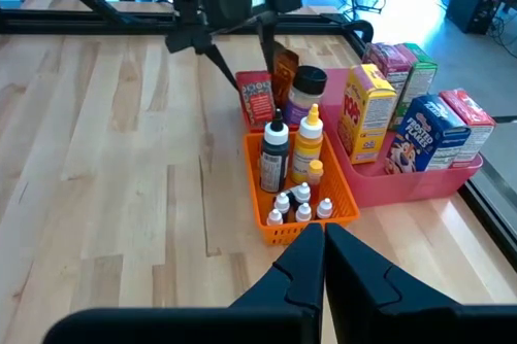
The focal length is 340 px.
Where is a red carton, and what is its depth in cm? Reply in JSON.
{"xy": [473, 114], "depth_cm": 40.2}
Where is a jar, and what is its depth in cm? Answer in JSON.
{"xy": [305, 92], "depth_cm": 44.3}
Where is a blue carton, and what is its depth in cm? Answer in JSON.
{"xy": [431, 135], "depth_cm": 39.4}
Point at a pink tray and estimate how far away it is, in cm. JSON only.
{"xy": [379, 188], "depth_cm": 42.2}
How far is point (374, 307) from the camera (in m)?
0.06
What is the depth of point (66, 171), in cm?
43.5
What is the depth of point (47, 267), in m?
0.35
